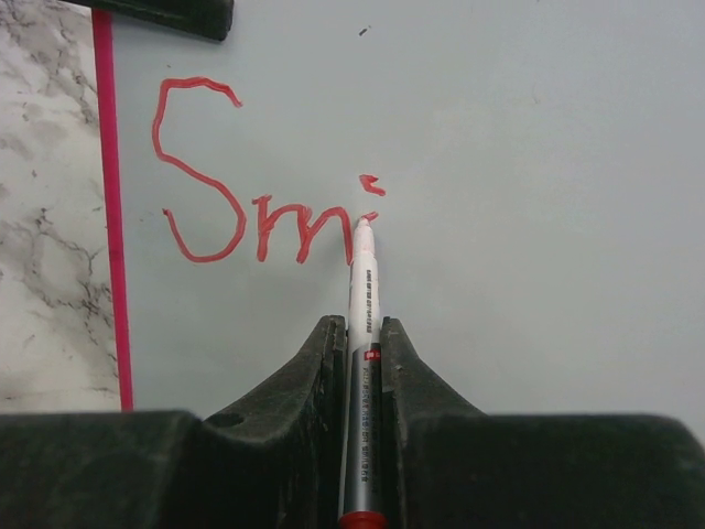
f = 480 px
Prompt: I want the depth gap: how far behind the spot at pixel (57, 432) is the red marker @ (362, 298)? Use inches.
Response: 4.5

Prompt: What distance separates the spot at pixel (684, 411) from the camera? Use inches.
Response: 10.1

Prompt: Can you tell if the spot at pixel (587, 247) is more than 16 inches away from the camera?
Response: No

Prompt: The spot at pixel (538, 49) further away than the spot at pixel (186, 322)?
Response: No

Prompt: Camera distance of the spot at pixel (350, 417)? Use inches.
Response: 4.3

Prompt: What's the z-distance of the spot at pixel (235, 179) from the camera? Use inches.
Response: 7.6

